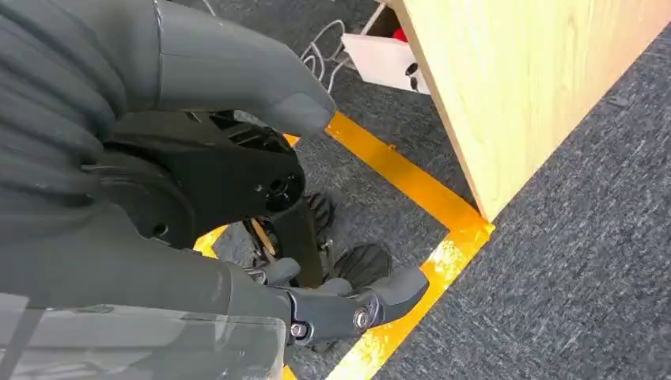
Query: Where along the depth axis is the spot at x=633, y=59, counting from the camera? [millimetres] Digits only.
Result: 614
Query: Does the spot at x=608, y=302 or the spot at x=348, y=263 sit farther from the camera?
Result: spot at x=348, y=263
Query: Report the point-to-point distance between the spot at x=540, y=321 and the spot at x=608, y=302. [millimetres] Digits only.
Result: 98
Query: Determine whether the spot at x=479, y=320 is located at a distance greater than 300 millimetres from the camera. Reply YES or NO.
Result: YES
Query: Straight-line distance, the spot at x=495, y=58 to the spot at x=548, y=294? [millimetres] Digits only.
Result: 408
Query: Checking: how far is the spot at x=495, y=58 from my camera right now? [millimetres] Digits only.
Result: 336
Query: How far does the spot at x=548, y=294 lie from the point of view of this shot? [millimetres] Digits only.
Result: 546
